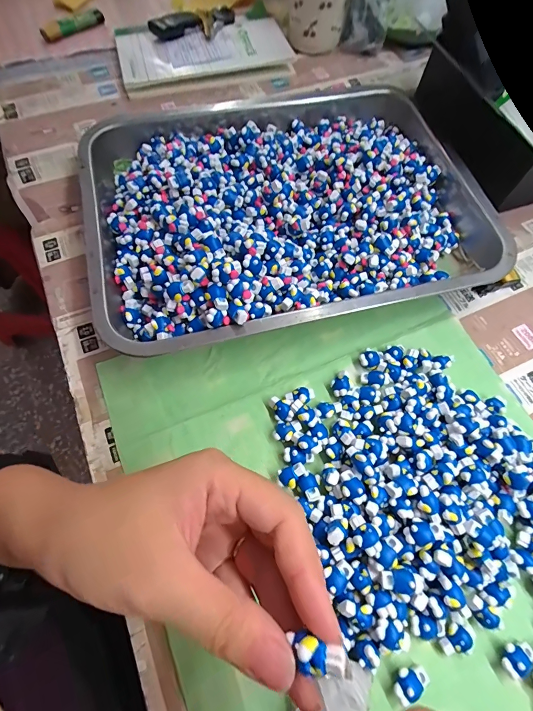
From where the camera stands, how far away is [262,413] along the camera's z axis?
0.885ft

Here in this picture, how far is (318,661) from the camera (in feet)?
0.398

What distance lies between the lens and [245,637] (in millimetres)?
123

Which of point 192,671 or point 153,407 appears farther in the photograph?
point 153,407

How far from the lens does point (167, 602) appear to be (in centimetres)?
12.5

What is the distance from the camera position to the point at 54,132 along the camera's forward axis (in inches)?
14.75

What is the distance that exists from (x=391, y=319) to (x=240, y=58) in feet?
1.135

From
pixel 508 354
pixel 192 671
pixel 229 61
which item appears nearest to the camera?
pixel 192 671

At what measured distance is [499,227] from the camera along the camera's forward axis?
0.307 m

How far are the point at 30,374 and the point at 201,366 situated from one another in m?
1.121

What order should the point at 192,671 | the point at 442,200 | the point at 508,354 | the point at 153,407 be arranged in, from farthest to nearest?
the point at 442,200 > the point at 508,354 > the point at 153,407 > the point at 192,671

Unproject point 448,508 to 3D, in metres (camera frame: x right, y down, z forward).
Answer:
(0.114, 0.096, 0.218)

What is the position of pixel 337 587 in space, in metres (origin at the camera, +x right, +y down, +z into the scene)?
(0.042, 0.137, 0.207)

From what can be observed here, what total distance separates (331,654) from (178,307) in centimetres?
20.8

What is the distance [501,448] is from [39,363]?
4.163 feet

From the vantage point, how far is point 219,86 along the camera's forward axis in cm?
39.9

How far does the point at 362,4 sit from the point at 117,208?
0.363 m

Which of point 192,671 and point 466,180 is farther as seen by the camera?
point 466,180

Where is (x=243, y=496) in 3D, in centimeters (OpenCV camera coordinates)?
(-0.9, 5.7, 14.2)

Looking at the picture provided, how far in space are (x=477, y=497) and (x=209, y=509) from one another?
7.58 inches

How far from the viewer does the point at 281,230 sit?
0.316 metres

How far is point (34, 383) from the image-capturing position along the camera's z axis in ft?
3.673
